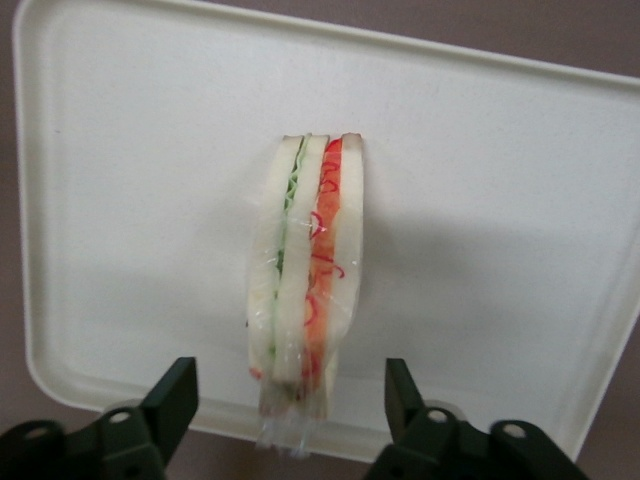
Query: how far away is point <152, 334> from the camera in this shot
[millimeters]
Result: About 266mm.
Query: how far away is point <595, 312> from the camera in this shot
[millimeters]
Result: About 242mm.
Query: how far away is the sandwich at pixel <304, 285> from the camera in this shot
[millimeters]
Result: About 170mm.
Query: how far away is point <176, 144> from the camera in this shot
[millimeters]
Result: About 231mm.
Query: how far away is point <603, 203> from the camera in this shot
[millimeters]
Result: About 224mm.
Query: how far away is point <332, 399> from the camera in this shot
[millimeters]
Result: About 271mm.
